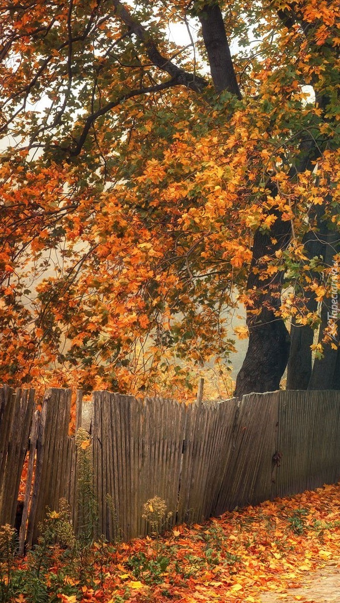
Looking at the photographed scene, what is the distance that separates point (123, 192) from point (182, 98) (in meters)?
6.59

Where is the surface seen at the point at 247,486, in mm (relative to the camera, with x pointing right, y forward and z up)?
(1067, 19375, -2554)

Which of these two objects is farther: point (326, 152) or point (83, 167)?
point (83, 167)

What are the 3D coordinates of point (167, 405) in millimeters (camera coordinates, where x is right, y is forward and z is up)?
(-25, 15180, -1130)

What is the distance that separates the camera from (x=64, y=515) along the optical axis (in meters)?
11.9

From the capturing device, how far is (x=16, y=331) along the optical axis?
20062mm

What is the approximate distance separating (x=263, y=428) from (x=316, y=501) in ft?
8.37

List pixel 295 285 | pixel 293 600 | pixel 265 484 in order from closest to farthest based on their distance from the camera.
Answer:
1. pixel 293 600
2. pixel 295 285
3. pixel 265 484

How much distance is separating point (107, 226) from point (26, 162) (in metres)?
4.45

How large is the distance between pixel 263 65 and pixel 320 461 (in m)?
7.65

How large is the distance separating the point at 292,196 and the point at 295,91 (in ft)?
6.18

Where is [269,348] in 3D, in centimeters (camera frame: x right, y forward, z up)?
(159, 2245, -75)

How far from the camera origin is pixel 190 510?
16.3 meters

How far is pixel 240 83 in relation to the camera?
86.3 feet

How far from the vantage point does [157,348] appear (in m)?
16.6

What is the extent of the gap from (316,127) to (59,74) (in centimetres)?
498

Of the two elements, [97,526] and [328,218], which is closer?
[97,526]

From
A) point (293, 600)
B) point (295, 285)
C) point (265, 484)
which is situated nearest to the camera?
point (293, 600)

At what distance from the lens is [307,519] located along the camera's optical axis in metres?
18.4

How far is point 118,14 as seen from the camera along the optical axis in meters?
21.5

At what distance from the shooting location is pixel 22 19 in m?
19.7

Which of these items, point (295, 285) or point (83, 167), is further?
point (83, 167)

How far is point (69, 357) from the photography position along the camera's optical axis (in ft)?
64.3
